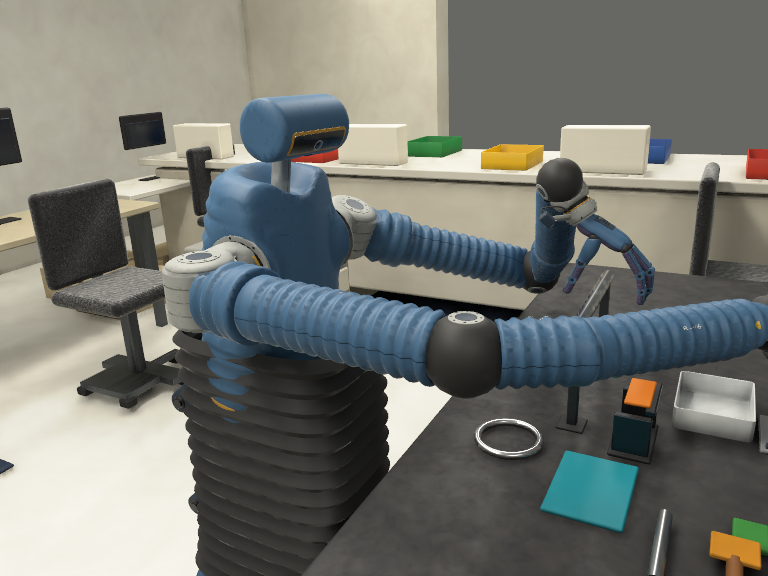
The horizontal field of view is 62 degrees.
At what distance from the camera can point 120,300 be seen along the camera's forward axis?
272.4 centimetres

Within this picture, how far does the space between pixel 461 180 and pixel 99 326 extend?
7.648 feet

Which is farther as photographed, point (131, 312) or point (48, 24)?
point (48, 24)

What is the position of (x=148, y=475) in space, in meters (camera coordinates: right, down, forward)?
(-0.889, 0.708, 2.426)

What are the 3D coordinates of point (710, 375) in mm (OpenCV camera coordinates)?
(642, 172, 1263)

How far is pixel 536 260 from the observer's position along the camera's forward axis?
5.067 ft

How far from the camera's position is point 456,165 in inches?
140.77

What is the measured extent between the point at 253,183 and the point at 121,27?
5499 millimetres

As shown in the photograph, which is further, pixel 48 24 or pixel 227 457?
pixel 48 24

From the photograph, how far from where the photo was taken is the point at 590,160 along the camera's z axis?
10.299 feet

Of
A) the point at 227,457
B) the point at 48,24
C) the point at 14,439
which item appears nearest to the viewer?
the point at 227,457

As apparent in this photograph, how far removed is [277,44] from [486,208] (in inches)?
181.63

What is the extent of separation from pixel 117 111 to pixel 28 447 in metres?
4.054

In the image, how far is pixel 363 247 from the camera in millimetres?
1541

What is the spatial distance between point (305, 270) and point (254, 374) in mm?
233

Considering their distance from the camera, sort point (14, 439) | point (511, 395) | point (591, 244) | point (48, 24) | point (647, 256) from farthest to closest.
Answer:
point (48, 24) > point (647, 256) > point (14, 439) > point (511, 395) > point (591, 244)

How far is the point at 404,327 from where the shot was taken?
0.863 m

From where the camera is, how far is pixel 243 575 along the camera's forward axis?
4.932ft

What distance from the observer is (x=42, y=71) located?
518.8 centimetres

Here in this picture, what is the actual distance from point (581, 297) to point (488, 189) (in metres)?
1.659

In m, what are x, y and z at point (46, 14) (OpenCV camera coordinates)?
(-2.712, -2.198, 5.161)

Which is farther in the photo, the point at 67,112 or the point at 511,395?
the point at 67,112

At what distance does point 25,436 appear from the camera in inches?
107.39
